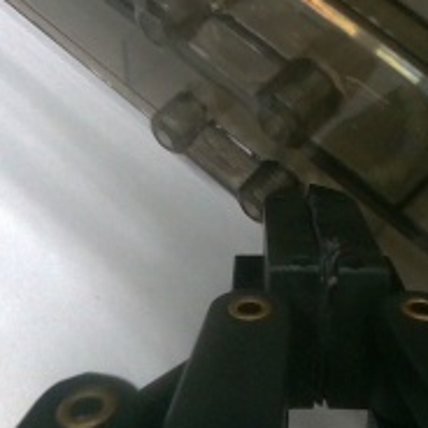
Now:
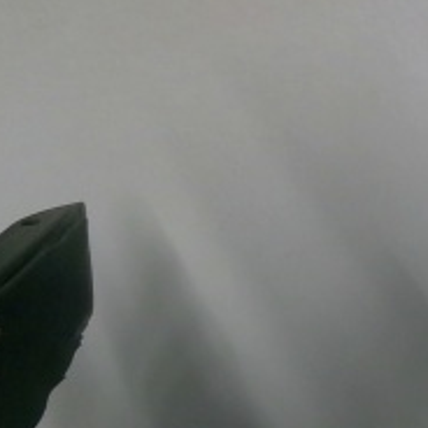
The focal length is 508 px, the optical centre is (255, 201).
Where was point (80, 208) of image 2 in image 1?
on the gripper
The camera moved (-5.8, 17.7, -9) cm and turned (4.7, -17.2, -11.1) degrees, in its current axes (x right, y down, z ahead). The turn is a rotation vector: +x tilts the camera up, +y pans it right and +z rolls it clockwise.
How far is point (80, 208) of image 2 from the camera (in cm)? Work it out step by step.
In image 1: it moves with the camera, so can't triangulate
Depth by eye ≈ 8.7 cm
